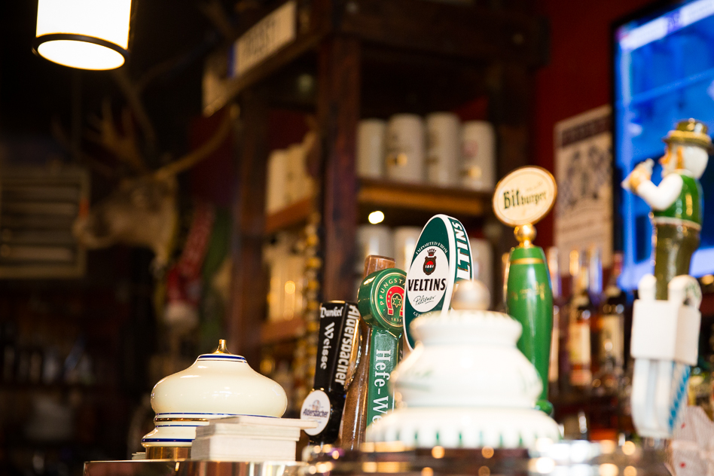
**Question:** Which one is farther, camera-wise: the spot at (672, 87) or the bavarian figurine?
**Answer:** The spot at (672, 87).

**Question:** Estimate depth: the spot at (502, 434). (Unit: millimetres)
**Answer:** 1019mm.

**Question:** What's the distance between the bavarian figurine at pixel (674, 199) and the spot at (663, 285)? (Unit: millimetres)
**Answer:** 75mm.

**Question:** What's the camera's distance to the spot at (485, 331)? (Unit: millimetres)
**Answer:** 1059mm.

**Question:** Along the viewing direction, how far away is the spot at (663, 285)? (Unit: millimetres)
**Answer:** 1135mm.

